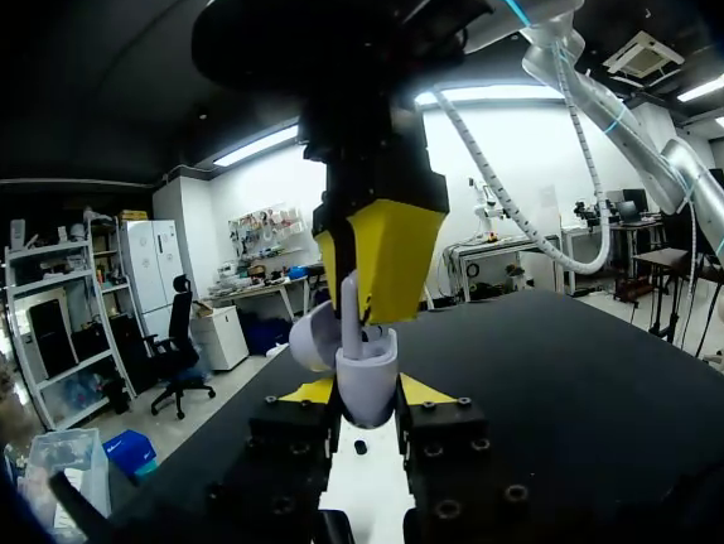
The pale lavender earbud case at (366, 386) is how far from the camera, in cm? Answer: Depth: 9.3 centimeters.
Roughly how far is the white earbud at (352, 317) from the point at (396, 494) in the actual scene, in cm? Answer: I get 17.6 centimeters.
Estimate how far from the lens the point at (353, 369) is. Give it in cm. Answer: I'd say 9.2 centimeters.
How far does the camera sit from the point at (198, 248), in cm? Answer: It's roughly 314.5 centimeters from the lens.
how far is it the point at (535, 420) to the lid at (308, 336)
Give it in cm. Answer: I'd say 24.7 centimeters.
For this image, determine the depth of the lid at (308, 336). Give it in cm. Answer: The camera is 11.0 centimeters from the lid at (308, 336).
